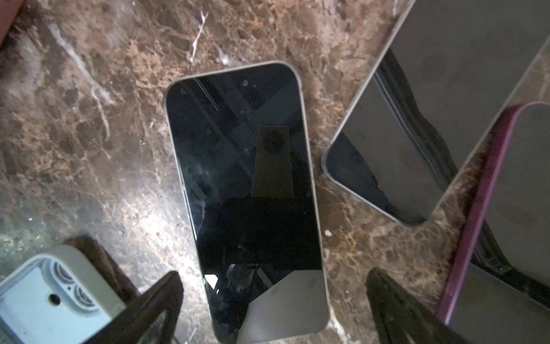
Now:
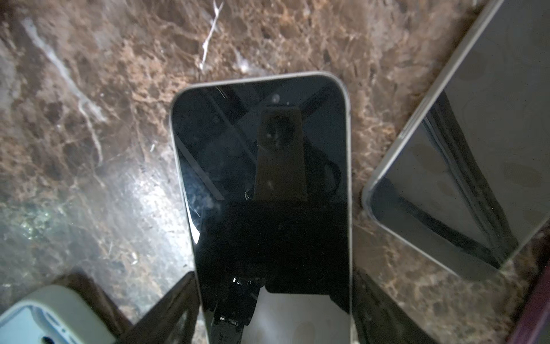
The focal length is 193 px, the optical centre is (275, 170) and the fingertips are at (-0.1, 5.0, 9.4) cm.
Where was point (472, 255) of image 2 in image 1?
[411, 208]
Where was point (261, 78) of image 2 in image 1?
[236, 68]
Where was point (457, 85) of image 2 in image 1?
[384, 71]
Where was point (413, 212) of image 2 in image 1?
[361, 171]
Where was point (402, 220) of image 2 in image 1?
[353, 177]
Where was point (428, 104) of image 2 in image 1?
[364, 86]
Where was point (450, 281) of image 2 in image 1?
[397, 231]
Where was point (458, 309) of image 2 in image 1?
[406, 256]
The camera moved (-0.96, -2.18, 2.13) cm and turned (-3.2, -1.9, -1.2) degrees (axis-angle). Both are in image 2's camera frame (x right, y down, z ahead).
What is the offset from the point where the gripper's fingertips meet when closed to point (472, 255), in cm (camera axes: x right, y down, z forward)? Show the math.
Same point in image 1: (411, 208)
Lens distortion: small
Corrected for the turn = (411, 208) rotated by (3.2, 1.9, 1.2) degrees = (419, 201)
Parallax in y = 201 - 255 = -54 px
Pixels from centre = 201 - 170 = 31 px
Depth = (focal length * move down - pixels from centre * move ahead) / parallax = (193 * (-2.18) - 31 * 2.13) / (-54) = (-420.74 - 66.03) / (-54) = -486.77 / (-54) = 9.0 cm
Right of the camera: about 9.3 cm
Down from the camera: about 3.7 cm
From the fingertips = (right, down, depth) - fingertips = (9.3, 3.7, 9.0) - (-0.1, 5.0, 9.4) = (9.4, -1.3, -0.4) cm
Would closing now pinch that exact spot? no
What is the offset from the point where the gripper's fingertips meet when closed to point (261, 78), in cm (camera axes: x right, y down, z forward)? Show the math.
Same point in image 1: (236, 68)
Lens distortion: small, but non-square pixels can throw off triangulation
Depth by eye: about 8.2 cm
Right of the camera: about -0.6 cm
Down from the camera: about -3.7 cm
From the fingertips = (right, down, depth) - fingertips = (-0.6, -3.7, 8.2) - (-0.1, 5.0, 9.4) = (-0.5, -8.7, -1.2) cm
Would closing now pinch that exact spot? no
